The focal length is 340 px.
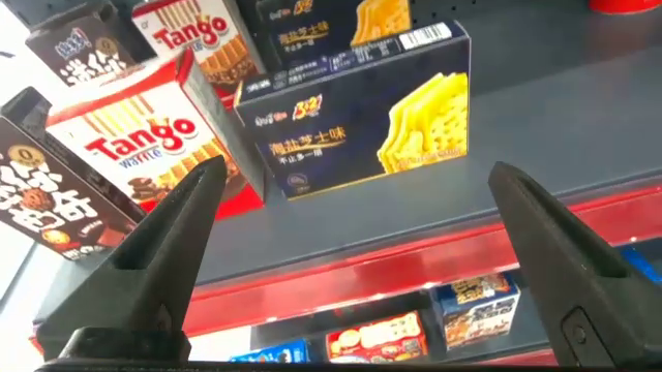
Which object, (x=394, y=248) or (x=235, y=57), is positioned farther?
(x=235, y=57)

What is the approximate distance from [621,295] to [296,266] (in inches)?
8.32

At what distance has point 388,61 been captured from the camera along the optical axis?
217 mm

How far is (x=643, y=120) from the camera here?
0.844 ft

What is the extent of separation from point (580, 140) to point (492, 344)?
412 mm

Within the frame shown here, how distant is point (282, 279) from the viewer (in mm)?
260

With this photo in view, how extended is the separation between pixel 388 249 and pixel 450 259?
0.047 metres

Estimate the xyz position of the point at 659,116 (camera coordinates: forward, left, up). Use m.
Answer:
(0.255, -0.251, 0.056)

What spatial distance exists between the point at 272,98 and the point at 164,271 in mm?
170

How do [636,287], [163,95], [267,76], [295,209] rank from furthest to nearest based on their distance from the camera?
[295,209] → [267,76] → [163,95] → [636,287]

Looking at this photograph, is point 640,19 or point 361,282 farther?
point 640,19

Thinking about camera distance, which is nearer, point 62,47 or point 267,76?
point 267,76

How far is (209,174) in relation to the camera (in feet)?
0.364

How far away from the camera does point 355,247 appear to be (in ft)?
0.832

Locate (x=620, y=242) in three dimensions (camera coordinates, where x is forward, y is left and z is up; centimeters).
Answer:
(23.6, -20.5, -3.8)

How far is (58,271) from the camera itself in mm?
321

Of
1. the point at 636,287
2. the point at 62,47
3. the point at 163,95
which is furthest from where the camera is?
the point at 62,47

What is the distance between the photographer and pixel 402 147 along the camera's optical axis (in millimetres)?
267

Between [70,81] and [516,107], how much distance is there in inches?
18.82

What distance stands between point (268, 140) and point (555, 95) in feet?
0.842

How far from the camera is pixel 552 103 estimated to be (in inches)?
11.54

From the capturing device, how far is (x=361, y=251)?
0.830ft

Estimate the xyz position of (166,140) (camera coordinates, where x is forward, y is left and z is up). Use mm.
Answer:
(228, 113, 33)
